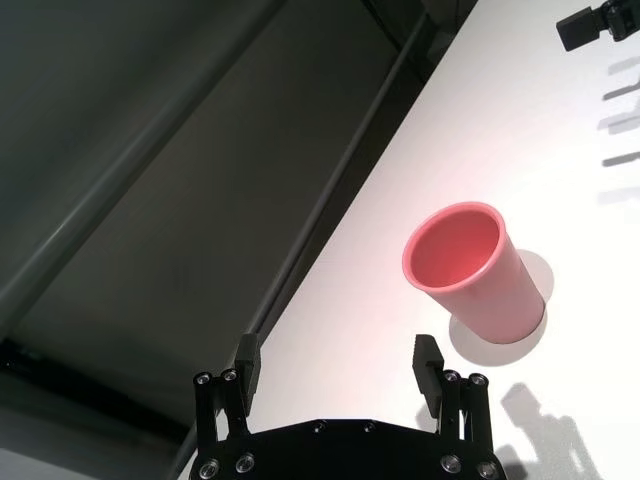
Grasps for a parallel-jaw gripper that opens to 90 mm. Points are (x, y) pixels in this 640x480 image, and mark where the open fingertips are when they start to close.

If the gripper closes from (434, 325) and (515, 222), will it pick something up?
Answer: Yes

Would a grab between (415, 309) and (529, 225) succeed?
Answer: Yes

